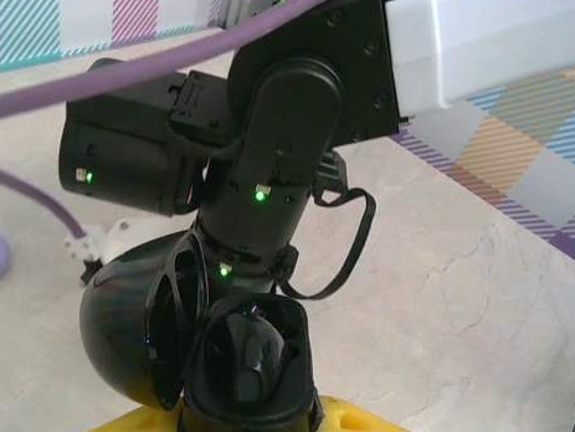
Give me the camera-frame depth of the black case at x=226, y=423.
6 centimetres.
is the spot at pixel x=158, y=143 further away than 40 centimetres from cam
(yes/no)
No.
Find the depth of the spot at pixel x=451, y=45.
19 centimetres.
